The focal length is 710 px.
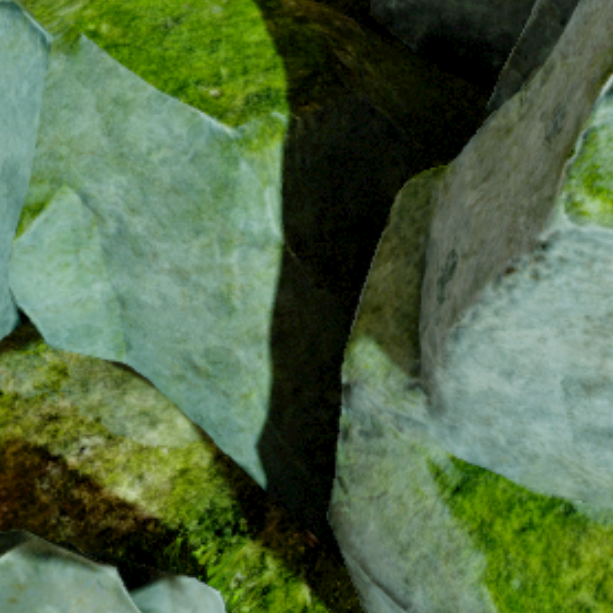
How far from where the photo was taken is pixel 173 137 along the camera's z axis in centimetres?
438

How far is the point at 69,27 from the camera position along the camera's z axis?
4.54m

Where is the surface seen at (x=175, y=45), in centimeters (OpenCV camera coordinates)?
(-84, -170, 452)

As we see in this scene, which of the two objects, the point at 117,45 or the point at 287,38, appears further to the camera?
the point at 287,38

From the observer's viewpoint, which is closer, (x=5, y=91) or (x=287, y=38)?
(x=5, y=91)

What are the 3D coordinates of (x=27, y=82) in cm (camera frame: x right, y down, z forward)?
(-168, -140, 449)

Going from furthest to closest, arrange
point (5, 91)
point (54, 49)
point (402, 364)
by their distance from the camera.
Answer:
point (54, 49) → point (5, 91) → point (402, 364)

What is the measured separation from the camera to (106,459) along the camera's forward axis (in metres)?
4.72

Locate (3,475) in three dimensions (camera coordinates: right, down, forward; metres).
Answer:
(-1.58, 0.85, 4.38)

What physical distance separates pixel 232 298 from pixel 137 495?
4.07ft

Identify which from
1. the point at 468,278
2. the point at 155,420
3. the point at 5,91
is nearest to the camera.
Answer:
the point at 468,278

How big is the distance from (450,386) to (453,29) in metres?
3.98

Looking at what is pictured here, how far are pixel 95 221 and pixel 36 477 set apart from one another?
60.9 inches

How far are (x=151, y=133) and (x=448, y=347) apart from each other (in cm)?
241

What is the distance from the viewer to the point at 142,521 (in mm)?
4548

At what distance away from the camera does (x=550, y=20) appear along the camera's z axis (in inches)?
163

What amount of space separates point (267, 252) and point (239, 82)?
110 centimetres

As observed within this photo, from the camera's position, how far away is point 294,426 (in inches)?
191

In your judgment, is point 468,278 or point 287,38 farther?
point 287,38

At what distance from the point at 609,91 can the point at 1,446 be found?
3.80m

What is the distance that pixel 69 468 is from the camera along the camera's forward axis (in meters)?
4.57

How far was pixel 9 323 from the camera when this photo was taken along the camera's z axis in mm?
5078

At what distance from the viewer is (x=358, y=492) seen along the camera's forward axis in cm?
390
